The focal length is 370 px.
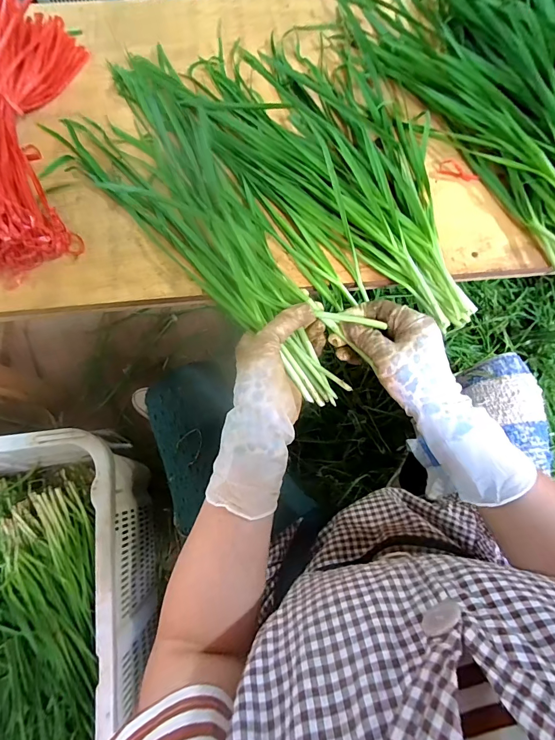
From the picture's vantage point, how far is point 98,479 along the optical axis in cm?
56.9

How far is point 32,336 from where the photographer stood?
3.315 ft

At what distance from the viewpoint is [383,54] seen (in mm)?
468

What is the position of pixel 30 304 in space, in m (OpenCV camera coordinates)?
(-0.256, -0.068, 0.379)

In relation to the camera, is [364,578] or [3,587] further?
[3,587]

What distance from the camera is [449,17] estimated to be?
0.48 meters

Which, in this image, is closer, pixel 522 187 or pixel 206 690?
pixel 206 690

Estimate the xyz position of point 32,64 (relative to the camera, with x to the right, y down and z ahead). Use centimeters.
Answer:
(-28.5, -35.5, 42.6)

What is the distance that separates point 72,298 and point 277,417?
0.817 feet

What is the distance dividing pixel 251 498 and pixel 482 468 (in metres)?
0.19

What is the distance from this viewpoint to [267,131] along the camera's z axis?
16.83 inches

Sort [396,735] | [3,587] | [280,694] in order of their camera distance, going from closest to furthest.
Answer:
1. [396,735]
2. [280,694]
3. [3,587]

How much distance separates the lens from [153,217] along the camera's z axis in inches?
15.54

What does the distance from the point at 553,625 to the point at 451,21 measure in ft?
2.19

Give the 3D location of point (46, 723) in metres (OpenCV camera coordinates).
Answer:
(-0.381, 0.582, 0.604)

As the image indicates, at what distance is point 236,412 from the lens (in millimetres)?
318

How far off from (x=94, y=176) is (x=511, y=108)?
1.541 feet

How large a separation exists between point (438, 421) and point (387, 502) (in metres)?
0.21

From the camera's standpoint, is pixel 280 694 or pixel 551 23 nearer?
pixel 280 694

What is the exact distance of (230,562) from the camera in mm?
305

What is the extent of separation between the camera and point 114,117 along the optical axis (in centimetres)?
44.1

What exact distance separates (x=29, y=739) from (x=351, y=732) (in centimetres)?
73.8

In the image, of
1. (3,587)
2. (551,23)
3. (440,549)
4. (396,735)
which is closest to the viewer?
(396,735)
